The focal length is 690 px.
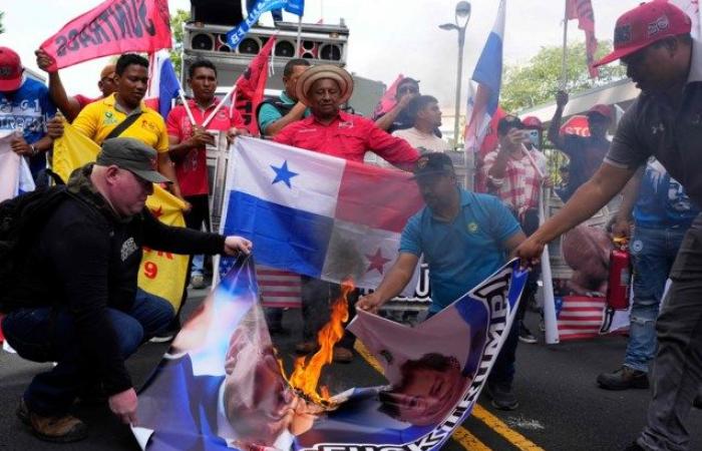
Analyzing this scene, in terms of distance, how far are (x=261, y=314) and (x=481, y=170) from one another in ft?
10.7

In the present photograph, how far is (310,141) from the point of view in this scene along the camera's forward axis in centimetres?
496

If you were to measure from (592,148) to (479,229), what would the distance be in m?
3.13

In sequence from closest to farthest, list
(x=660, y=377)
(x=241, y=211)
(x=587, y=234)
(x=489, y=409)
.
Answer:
(x=660, y=377), (x=489, y=409), (x=241, y=211), (x=587, y=234)

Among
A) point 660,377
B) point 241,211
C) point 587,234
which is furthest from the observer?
point 587,234

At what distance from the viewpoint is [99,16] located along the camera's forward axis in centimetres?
524

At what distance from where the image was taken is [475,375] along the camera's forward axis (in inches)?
129

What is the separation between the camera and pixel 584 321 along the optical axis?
18.8 feet

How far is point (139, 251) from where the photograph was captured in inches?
138

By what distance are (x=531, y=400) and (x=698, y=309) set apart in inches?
59.4

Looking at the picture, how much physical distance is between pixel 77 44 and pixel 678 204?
4.32 meters

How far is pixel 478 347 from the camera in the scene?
3.33m

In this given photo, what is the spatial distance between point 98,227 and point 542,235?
80.4 inches

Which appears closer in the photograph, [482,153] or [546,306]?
[546,306]

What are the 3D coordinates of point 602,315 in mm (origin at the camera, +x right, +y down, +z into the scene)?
(2093, 748, 5762)

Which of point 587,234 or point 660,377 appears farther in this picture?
point 587,234

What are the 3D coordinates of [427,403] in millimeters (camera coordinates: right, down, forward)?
(375, 871, 3383)

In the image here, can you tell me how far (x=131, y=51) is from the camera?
551cm

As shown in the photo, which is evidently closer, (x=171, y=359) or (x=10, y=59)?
(x=171, y=359)

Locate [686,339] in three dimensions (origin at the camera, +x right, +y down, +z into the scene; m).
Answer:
(1.40, 0.48, 2.89)

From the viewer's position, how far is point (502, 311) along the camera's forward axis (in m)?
3.32

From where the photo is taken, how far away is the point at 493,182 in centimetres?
590

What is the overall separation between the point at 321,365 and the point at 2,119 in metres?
3.22
